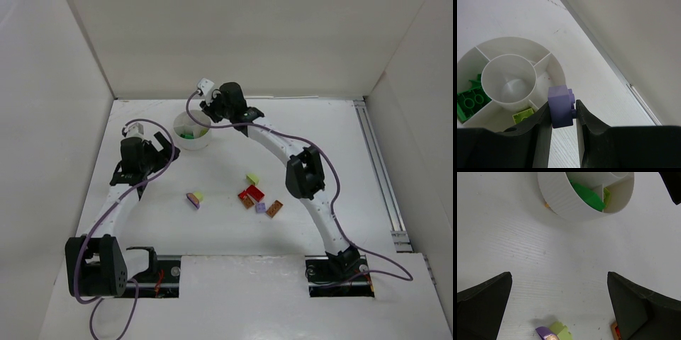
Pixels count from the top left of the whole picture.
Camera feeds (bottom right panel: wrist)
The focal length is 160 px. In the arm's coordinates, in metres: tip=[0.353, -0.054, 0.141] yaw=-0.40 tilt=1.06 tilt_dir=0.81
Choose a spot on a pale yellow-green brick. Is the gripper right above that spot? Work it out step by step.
Pale yellow-green brick: pixel (562, 333)
Spot straight below the gripper: (517, 272)
Gap right in the image ~ 0.068 m
Gap up in the image ~ -0.101 m
Image right, in the arm's axes = (cos(yaw), sin(yaw)) = (cos(-0.40), sin(-0.40)) = (0.921, -0.389)
Image up, in the arm's axes = (-sin(yaw), cos(yaw)) = (0.389, 0.921)
Move = gap right * image right + gap up * image up = 0.068 * (0.921, -0.389) + (-0.101) * (0.389, 0.921) = (0.023, -0.119) m
New position = tip + move = (0.353, -0.054) + (0.023, -0.119) = (0.376, -0.173) m
Length of the move = sqrt(0.023**2 + (-0.119)**2) = 0.121 m
Lined up (within 0.02 m)? 0.121 >= 0.02, so no
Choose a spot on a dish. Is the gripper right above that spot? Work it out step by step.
Dish: pixel (555, 193)
Spot straight below the gripper: (517, 272)
Gap right in the image ~ 0.035 m
Gap up in the image ~ 0.115 m
Image right, in the arm's axes = (cos(yaw), sin(yaw)) = (cos(-0.40), sin(-0.40)) = (0.921, -0.389)
Image up, in the arm's axes = (-sin(yaw), cos(yaw)) = (0.389, 0.921)
Move = gap right * image right + gap up * image up = 0.035 * (0.921, -0.389) + 0.115 * (0.389, 0.921) = (0.077, 0.092) m
New position = tip + move = (0.353, -0.054) + (0.077, 0.092) = (0.430, 0.038) m
Length of the move = sqrt(0.077**2 + 0.092**2) = 0.120 m
Lined up (within 0.02 m)? 0.120 >= 0.02, so no
